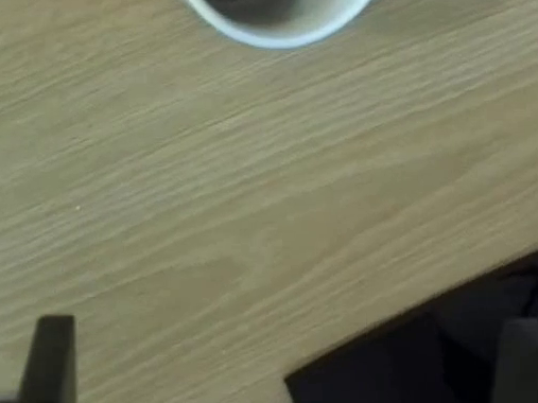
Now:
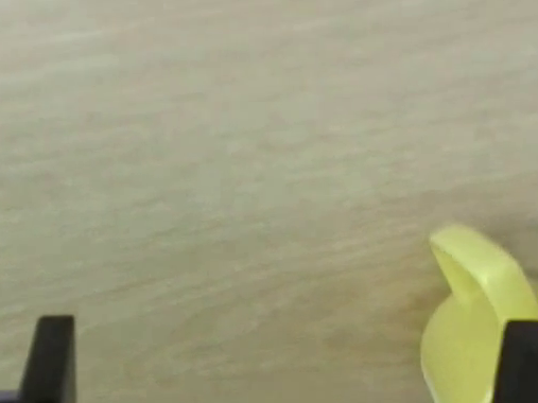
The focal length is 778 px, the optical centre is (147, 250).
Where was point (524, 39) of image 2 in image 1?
out of view
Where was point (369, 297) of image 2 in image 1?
out of view
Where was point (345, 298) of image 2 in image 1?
out of view
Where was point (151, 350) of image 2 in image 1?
out of view
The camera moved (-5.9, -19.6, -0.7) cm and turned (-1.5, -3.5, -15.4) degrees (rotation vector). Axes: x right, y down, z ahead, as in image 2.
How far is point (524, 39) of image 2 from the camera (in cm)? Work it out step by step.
In image 1: out of view, so can't triangulate
Depth ≈ 36.4 cm
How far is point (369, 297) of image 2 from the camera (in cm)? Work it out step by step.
In image 1: out of view, so can't triangulate
Depth ≈ 40.8 cm
